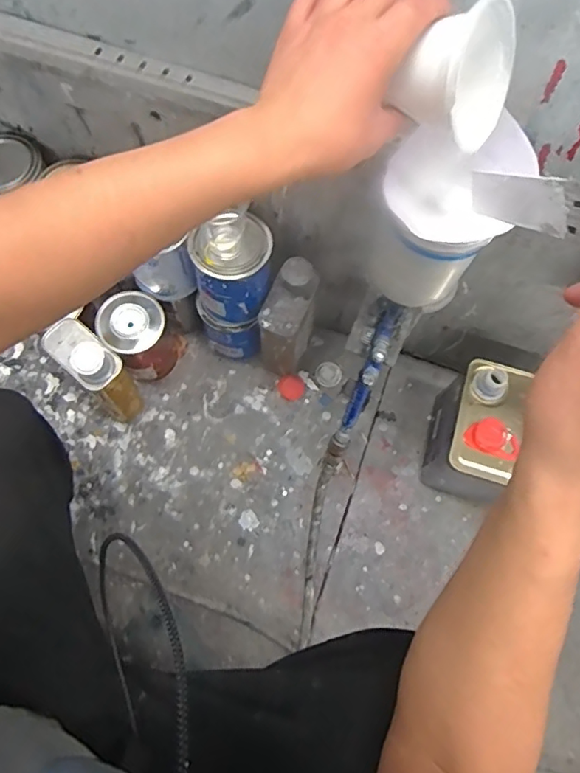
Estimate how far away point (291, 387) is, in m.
0.881
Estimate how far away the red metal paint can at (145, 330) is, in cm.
84.4
